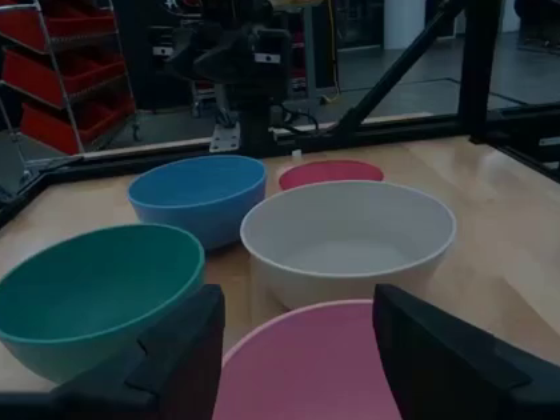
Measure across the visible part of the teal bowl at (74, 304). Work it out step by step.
Real size: about 14.8 cm
Opposite edges: (8, 347), (184, 231)
Apparent size = sqrt((184 - 8)^2 + (347 - 231)^2) = 211 px
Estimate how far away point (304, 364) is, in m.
0.249
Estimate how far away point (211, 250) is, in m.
0.470
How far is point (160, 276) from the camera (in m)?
0.370
